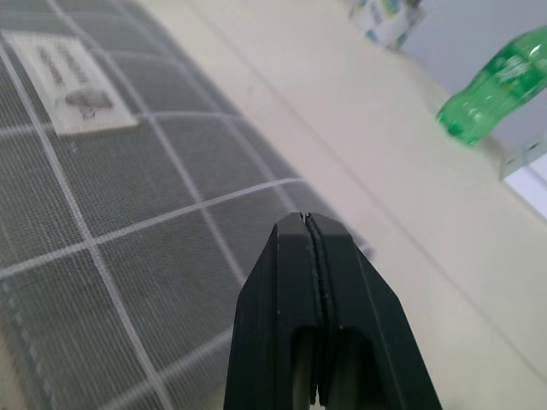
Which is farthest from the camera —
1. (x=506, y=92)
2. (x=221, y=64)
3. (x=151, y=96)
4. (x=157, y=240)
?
(x=506, y=92)

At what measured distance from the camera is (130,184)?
13.0 cm

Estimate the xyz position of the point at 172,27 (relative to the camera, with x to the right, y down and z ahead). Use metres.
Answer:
(-0.074, -0.134, 0.255)

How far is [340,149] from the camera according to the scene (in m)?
0.264

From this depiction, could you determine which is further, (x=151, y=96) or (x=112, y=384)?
(x=151, y=96)

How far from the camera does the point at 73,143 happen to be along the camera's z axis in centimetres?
12.7

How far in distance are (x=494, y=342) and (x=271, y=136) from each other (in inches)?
7.25

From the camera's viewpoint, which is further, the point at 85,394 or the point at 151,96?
the point at 151,96

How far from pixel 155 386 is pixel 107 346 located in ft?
0.059

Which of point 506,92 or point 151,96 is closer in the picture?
point 151,96

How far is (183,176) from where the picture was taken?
0.146 meters

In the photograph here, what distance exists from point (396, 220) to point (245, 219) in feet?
0.428

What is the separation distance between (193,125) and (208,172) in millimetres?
34

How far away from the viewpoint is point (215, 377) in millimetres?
103

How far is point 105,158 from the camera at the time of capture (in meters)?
0.132

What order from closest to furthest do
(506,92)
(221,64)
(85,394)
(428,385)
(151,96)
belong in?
(428,385) → (85,394) → (151,96) → (221,64) → (506,92)

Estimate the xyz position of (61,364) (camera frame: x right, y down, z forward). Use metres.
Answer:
(-0.056, 0.043, 0.090)

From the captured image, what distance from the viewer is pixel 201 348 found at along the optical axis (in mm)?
106

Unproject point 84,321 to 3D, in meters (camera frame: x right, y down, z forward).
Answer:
(-0.054, 0.034, 0.097)

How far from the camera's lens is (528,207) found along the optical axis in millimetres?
378

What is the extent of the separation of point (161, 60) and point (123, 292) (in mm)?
154

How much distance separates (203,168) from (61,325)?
0.277 feet

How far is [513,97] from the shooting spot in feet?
1.212
